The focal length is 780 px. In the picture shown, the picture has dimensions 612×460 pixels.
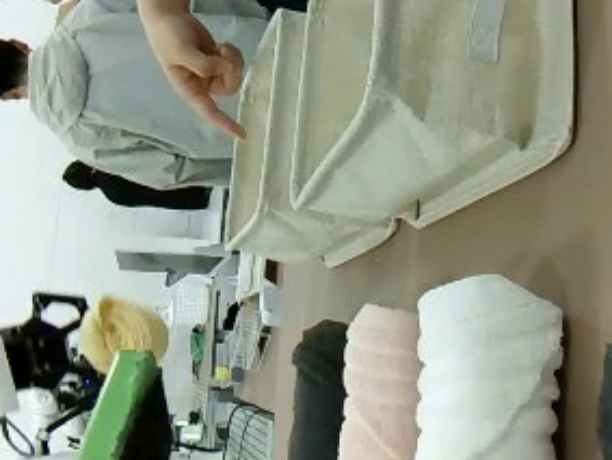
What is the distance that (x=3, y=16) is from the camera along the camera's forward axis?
466.1cm

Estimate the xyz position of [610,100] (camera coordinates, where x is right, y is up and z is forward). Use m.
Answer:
(0.173, 0.073, 0.417)

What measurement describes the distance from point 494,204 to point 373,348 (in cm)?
14.7

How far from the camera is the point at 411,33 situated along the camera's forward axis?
431 millimetres

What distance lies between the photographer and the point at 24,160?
14.968 feet

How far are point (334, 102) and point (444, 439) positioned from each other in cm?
37.6

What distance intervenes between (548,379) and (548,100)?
0.169 m

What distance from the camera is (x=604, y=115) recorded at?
0.422m

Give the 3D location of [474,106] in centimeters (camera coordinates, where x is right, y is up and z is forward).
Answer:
(9.7, 7.1, 44.3)

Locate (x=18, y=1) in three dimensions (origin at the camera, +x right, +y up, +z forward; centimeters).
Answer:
(-189.0, 143.3, 470.0)

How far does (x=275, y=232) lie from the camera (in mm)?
798

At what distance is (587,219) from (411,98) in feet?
0.406

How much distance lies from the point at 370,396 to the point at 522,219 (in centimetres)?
18.6

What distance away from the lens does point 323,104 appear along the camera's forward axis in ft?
2.316

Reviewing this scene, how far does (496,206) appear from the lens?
55.4 centimetres

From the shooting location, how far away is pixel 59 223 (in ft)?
14.958

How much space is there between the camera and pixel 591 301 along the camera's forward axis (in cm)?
41.9

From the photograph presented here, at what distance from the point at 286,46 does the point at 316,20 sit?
0.046 meters
